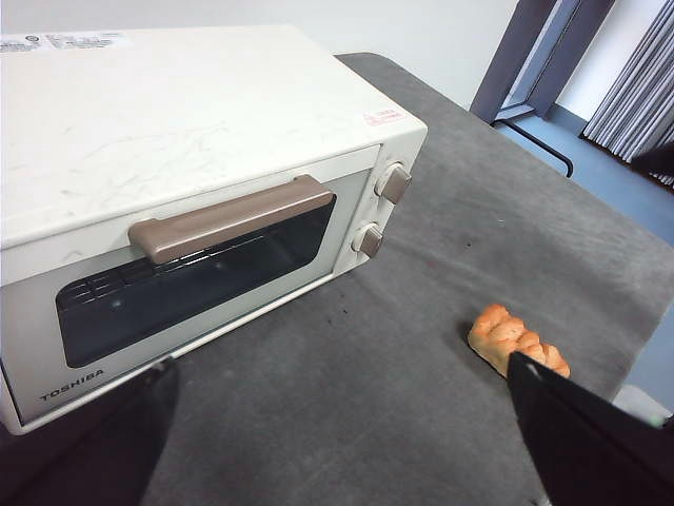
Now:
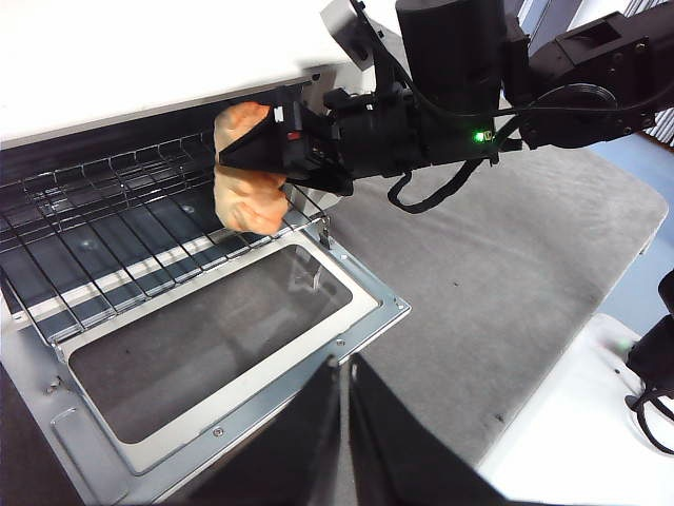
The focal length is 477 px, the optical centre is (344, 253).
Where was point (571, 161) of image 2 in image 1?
[592, 218]
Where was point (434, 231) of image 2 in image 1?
[461, 291]
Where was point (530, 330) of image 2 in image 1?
hidden
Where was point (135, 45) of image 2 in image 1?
[191, 119]
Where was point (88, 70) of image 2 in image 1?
[147, 148]
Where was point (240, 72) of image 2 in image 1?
[295, 149]
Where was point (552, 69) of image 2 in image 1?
moved
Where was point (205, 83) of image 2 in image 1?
[262, 163]
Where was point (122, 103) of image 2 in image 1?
[183, 188]
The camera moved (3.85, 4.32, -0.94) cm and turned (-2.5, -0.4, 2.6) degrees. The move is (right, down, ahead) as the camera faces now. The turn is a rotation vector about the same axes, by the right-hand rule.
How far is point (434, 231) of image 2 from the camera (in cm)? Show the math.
In image 1: (461, 291)
Lens distortion: small
Without the rotation = (461, 291) rotated by (2.5, 0.4, -2.6) degrees = (465, 265)
Parallax in y = 265 - 231 = 34 px
Pixels from centre = 265 - 253 = 12 px
Depth = (focal length * move down - pixels from centre * move ahead) / parallax = (477 * 4.32 - 12 * (-0.94)) / 34 = (2060.64 - (-11.28)) / 34 = 2071.92 / 34 = 60.9 cm
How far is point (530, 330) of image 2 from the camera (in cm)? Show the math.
In image 1: hidden, so can't triangulate
Estimated depth: about 53.6 cm
